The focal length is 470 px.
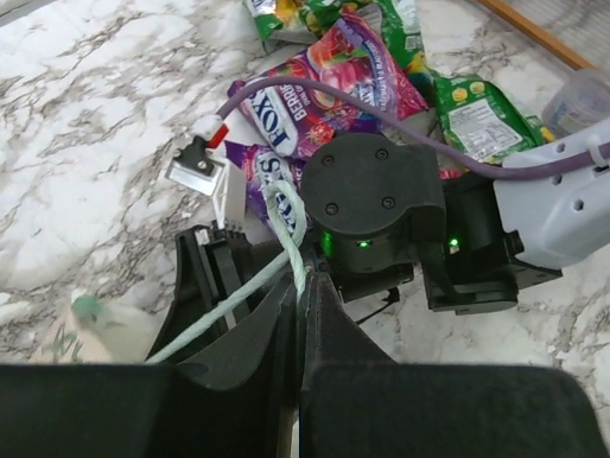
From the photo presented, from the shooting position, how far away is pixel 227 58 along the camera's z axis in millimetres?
503

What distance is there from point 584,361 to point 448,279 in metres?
0.218

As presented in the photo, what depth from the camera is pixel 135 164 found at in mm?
445

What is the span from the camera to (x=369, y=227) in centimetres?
21.4

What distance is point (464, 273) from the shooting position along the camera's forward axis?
0.890 feet

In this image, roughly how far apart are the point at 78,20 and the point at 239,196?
33.5cm

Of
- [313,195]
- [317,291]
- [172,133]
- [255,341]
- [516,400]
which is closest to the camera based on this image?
[516,400]

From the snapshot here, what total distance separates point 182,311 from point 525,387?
0.290 meters

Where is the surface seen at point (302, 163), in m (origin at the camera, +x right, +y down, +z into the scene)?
(-0.002, -0.060, 0.425)

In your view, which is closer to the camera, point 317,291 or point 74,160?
point 317,291

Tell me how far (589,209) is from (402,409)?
0.760 ft

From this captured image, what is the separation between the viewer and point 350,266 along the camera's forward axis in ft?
0.835

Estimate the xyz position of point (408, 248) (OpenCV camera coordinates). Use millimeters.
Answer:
(58, 11, 257)

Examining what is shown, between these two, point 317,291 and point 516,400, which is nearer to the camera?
point 516,400

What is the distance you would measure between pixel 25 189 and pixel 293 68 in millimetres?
268

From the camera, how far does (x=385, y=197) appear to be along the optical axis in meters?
0.219

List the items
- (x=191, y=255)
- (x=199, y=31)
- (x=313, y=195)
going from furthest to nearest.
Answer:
(x=199, y=31), (x=191, y=255), (x=313, y=195)

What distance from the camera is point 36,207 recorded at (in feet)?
1.382

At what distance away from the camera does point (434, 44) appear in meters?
0.532

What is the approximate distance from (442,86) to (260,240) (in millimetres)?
216

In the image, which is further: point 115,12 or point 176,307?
point 115,12

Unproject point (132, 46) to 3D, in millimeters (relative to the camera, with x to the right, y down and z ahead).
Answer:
(-185, -195, 502)

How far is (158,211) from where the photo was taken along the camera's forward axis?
42.7 cm
